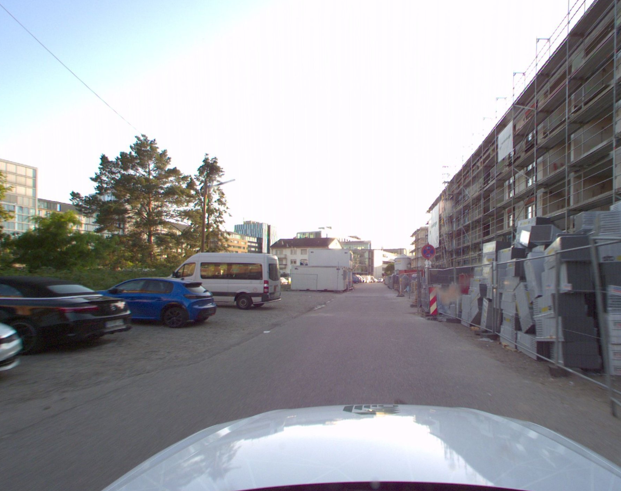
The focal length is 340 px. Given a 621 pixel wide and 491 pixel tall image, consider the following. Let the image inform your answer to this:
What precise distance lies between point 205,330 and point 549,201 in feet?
64.2

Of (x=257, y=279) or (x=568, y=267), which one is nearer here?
(x=568, y=267)

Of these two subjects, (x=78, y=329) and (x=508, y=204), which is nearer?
(x=78, y=329)

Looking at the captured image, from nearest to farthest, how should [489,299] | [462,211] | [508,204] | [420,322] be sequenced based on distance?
[489,299] < [420,322] < [508,204] < [462,211]

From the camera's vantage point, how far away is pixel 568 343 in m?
4.69

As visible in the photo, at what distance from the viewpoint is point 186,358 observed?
6.98 meters

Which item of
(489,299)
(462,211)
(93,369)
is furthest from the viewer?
(462,211)

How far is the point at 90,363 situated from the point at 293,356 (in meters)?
3.55

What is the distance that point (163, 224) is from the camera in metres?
40.7

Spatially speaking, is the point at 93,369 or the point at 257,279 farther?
the point at 257,279

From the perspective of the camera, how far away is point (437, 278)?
15631 millimetres

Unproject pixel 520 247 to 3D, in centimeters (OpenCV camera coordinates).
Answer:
(624, 2, 920)

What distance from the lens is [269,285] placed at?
637 inches

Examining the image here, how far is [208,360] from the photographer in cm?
682

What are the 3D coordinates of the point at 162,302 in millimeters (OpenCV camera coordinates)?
(-4236, 1714, 10713)

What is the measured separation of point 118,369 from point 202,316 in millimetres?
5114

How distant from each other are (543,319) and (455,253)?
35788 millimetres

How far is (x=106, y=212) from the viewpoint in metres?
37.7

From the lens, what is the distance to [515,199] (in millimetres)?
20519

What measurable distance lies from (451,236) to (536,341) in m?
36.9

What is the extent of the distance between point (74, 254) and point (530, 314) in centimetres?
2702

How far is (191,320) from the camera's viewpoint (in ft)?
34.8

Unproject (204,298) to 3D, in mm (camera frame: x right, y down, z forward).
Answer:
(-3232, 1702, 11253)
